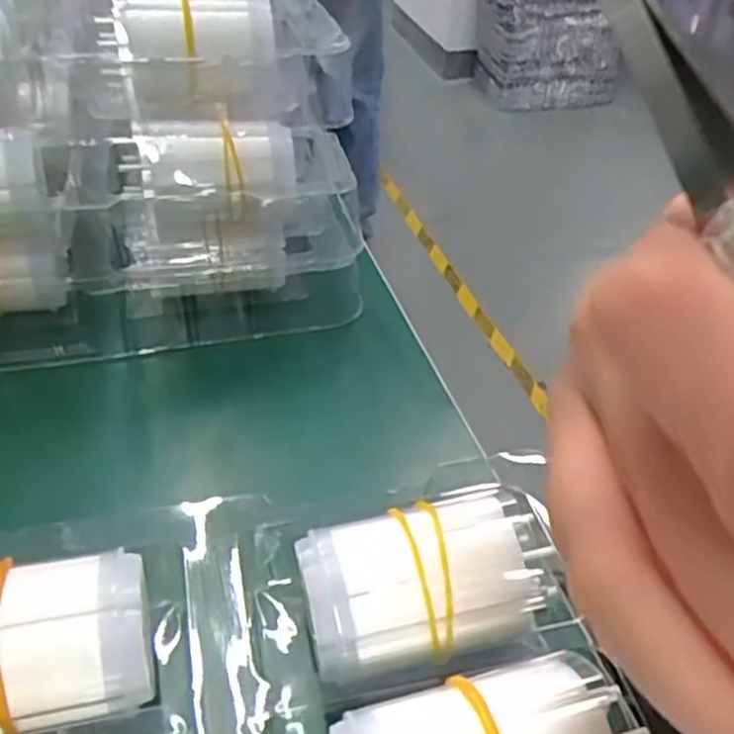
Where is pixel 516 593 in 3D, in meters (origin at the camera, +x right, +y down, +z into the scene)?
(0.037, 0.056, 0.186)

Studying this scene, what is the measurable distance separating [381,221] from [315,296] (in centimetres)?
127.8

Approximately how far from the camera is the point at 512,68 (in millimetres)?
2488

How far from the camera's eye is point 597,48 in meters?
2.50

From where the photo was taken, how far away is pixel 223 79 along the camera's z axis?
0.906ft

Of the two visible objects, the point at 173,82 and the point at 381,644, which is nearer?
the point at 381,644

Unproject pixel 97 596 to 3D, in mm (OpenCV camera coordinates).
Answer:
(-63, 53, 176)

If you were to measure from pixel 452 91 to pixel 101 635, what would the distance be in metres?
2.49

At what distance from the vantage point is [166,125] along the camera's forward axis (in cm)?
27.7

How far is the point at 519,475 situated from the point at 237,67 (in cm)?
17.8

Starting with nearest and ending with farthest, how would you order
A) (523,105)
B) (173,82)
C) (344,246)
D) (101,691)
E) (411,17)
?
(101,691) < (173,82) < (344,246) < (411,17) < (523,105)

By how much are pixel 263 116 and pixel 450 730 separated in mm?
230

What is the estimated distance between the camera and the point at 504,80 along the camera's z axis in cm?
251.1

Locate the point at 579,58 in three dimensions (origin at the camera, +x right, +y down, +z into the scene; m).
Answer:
(0.708, -1.028, 2.508)

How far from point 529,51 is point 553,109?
20.7 centimetres

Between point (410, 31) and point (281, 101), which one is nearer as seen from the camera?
point (281, 101)

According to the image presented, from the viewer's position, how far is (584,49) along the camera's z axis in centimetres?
248.7

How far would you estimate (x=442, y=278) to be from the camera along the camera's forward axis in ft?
5.66

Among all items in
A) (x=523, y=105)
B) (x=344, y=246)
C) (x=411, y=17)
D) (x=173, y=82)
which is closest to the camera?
(x=173, y=82)

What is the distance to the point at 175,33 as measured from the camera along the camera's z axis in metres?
0.28

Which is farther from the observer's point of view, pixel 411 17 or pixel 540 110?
pixel 540 110

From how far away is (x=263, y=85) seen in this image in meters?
0.29

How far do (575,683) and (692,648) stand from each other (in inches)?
3.19
